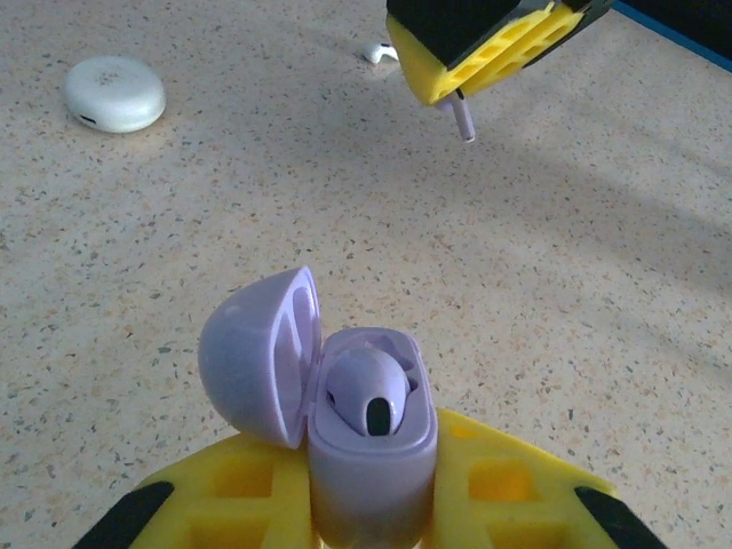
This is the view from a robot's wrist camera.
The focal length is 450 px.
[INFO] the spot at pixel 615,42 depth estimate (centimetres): 44.5
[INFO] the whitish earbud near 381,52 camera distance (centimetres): 32.3
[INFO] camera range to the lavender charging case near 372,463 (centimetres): 5.9
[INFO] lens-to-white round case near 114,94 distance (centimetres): 22.9
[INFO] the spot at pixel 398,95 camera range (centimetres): 31.5
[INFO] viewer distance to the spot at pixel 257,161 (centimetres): 25.2
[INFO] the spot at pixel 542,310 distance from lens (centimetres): 23.8
